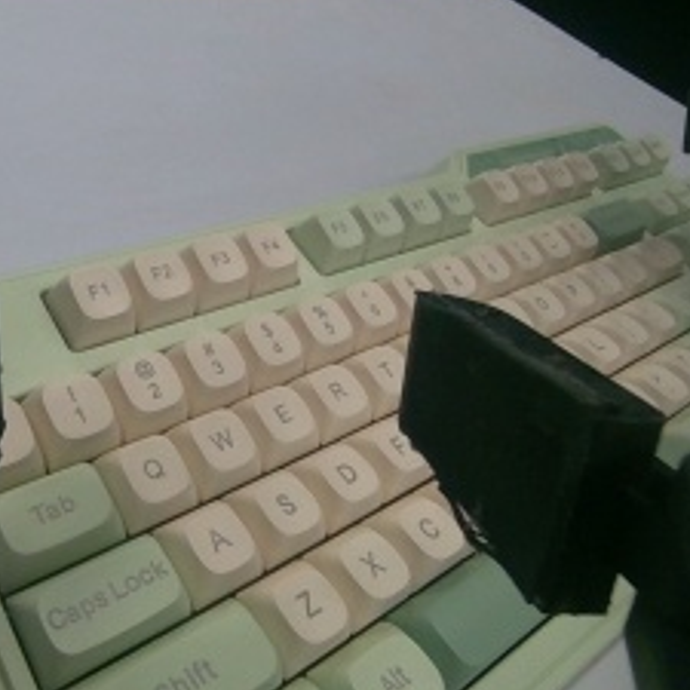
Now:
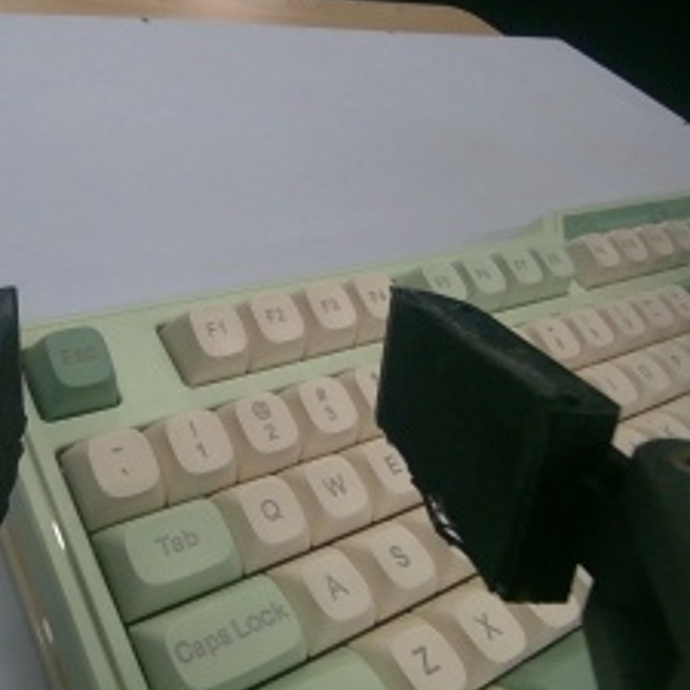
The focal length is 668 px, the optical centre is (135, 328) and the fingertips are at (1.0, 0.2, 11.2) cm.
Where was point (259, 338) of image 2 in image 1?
[144, 297]
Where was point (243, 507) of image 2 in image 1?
[124, 469]
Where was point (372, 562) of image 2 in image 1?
[257, 513]
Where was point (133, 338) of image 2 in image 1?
[15, 307]
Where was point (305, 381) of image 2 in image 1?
[192, 337]
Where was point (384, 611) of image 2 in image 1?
[272, 560]
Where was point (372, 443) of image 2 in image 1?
[264, 393]
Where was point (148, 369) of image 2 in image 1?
[31, 337]
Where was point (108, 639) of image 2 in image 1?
out of view
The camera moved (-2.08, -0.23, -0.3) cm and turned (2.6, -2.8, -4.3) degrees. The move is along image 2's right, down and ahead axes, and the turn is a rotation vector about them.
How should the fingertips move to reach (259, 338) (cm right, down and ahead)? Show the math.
In image 1: (144, 297)
Lens distortion: small
Corrected for the turn = (144, 297) rotated by (-2.6, 2.8, 4.3) degrees = (178, 329)
Disparity in x = 178 - 259 = -81 px
Pixels from centre = 178 - 135 = 43 px
Depth = (focal length · move right - pixels from centre · move ahead) / disparity = (668 · (-2.08) - 43 · (-0.3)) / (-81) = (-1389.44 - (-12.9)) / (-81) = -1376.54 / (-81) = 17.0 cm
Right of the camera = (x - centre x) · depth / focal length = (259 - 135) · 17.0 / 668 = 3.2 cm
Down from the camera = (y - centre y) · depth / focal length = (338 - 328) · 17.0 / 668 = 0.3 cm
From the fingertips = (right, down, depth) - fingertips = (3.2, 0.3, 17.0) - (1.0, 0.2, 11.2) = (2.2, 0.1, 5.8) cm
Between the fingers? no
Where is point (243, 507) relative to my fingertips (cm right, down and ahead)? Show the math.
In image 1: (124, 469)
Lens distortion: small
Corrected for the turn = (124, 469) rotated by (-2.6, 2.8, 4.3) degrees = (145, 501)
Disparity in x = 145 - 243 = -98 px
Pixels from centre = 145 - 135 = 10 px
Depth = (focal length · move right - pixels from centre · move ahead) / disparity = (668 · (-2.08) - 10 · (-0.3)) / (-98) = (-1389.44 - (-3)) / (-98) = -1386.44 / (-98) = 14.1 cm
Right of the camera = (x - centre x) · depth / focal length = (243 - 135) · 14.1 / 668 = 2.3 cm
Down from the camera = (y - centre y) · depth / focal length = (507 - 328) · 14.1 / 668 = 3.8 cm
From the fingertips = (right, down, depth) - fingertips = (2.3, 3.8, 14.1) - (1.0, 0.2, 11.2) = (1.3, 3.6, 2.9) cm
Between the fingers? no
